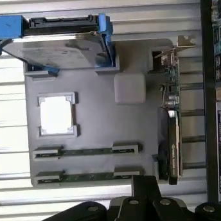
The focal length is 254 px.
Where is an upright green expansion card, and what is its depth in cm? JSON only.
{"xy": [170, 123], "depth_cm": 29.4}
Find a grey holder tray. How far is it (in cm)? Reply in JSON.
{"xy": [131, 86], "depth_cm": 22.9}
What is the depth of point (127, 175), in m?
0.349
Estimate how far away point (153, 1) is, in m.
0.375
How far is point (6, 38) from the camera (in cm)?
21.4
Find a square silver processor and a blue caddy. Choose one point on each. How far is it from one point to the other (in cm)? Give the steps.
Square silver processor: at (56, 114), depth ~ 35.4 cm
Blue caddy: at (49, 42), depth ~ 22.9 cm
Difference across the image ~ 7.5 cm
Depth difference = 35.4 - 22.9 = 12.5 cm
Total distance = sqrt(difference across the image**2 + depth difference**2) = sqrt(7.5**2 + 12.5**2) = 14.6 cm
